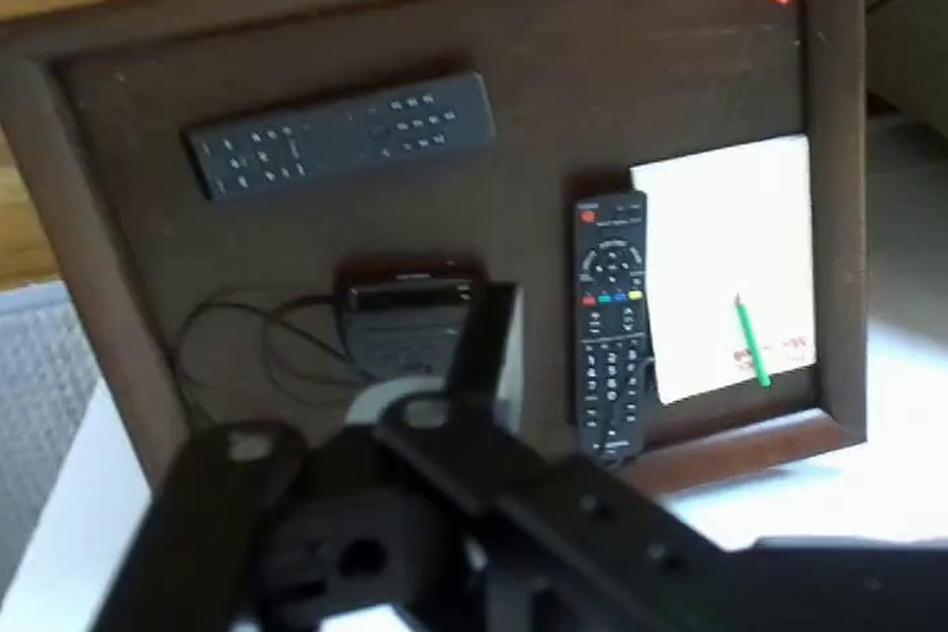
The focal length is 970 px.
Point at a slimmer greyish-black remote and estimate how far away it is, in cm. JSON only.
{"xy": [344, 134], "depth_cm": 58.9}
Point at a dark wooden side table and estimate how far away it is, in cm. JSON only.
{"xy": [839, 59], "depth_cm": 64.0}
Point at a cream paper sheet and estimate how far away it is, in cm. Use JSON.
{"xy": [729, 231], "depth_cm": 67.5}
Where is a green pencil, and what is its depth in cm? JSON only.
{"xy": [752, 339], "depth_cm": 71.0}
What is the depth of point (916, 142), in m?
1.275
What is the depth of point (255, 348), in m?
0.639
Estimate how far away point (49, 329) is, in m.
1.278
